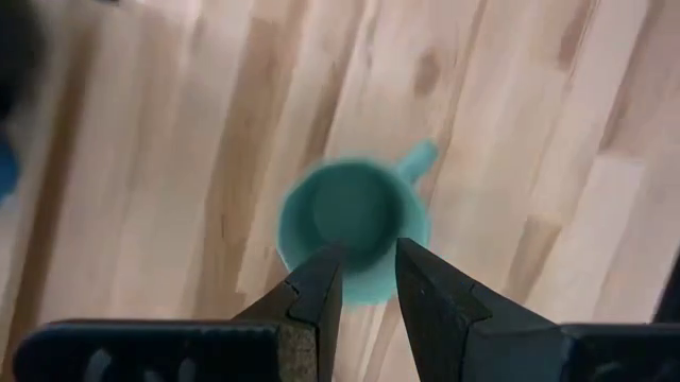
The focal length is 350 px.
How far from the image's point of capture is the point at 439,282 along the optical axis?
7.4cm

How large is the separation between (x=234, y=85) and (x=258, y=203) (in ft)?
0.33

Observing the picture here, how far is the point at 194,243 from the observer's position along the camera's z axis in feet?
0.98

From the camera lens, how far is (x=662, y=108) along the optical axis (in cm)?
28.4

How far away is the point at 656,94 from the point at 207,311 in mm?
425

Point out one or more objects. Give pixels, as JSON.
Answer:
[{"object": "green mug", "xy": [353, 225]}]

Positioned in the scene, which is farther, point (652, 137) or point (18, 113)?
point (652, 137)

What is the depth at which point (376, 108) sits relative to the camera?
0.29 metres

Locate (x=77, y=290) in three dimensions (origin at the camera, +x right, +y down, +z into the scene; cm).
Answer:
(-23.8, 8.6, 30.5)

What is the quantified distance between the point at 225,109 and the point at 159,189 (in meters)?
0.09

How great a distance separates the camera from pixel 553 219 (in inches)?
11.56

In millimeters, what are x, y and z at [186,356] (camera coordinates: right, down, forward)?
(-16, 16, 34)

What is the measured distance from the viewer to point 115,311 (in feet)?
1.00

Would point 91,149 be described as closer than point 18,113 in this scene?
No

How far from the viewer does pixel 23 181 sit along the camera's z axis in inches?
9.98

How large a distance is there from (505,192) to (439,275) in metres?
0.24

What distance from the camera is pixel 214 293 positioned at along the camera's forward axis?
0.30 m
